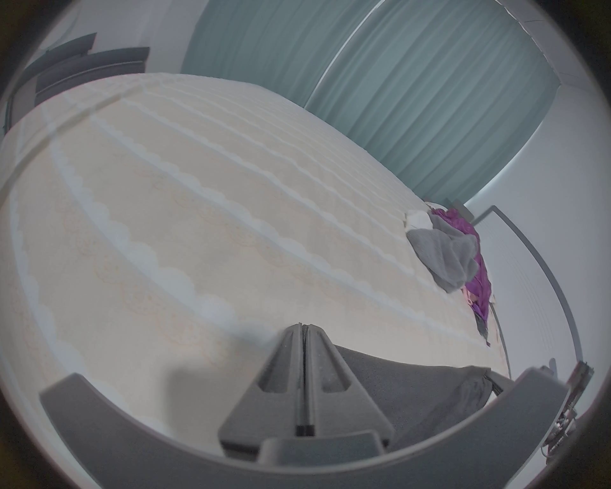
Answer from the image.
The depth of point <424, 352> is 5.7in.
Going straight from point <269, 235> to point <185, 189> covers 3.3in.
Taking depth into account, point <424, 352> and point <311, 95> are 63.2in apart.
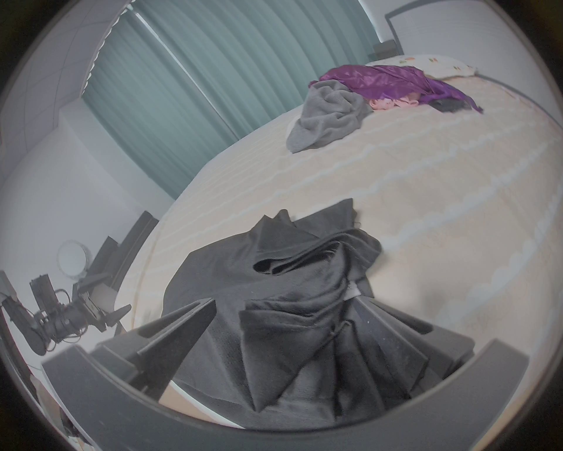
The depth of point <251, 167> is 17.4in.
Going straight from point <209, 104> to point <378, 169> covers 68.3in.
Taking depth into account, point <199, 156> and point <251, 167> are 64.9in apart.
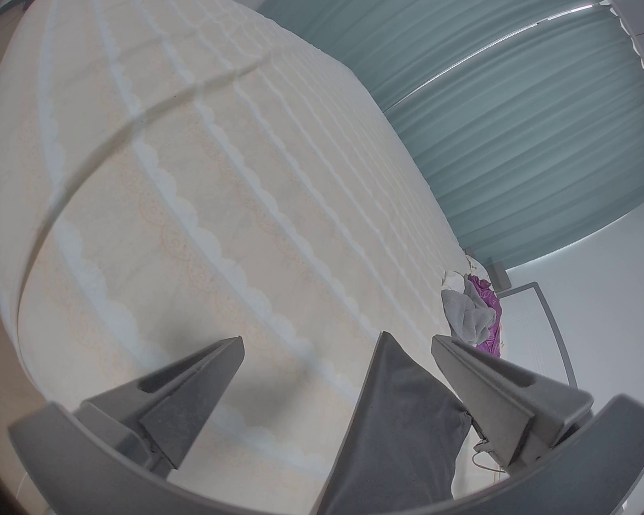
The depth of point <463, 230> is 57.5in.
Going straight from point <256, 97> to point <469, 96> covers 60.3in.
Taking depth into account, point <153, 290> and point <400, 330> are 11.5in apart.
